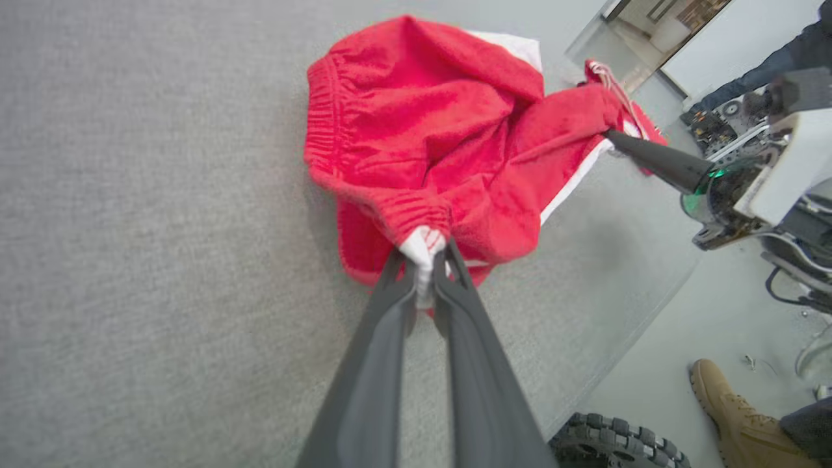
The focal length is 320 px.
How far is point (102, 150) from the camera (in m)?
0.142
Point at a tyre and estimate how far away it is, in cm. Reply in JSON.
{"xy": [611, 444], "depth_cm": 45.4}
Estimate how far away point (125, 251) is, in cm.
12.8
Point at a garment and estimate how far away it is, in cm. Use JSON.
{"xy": [422, 137], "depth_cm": 19.2}
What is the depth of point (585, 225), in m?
0.307
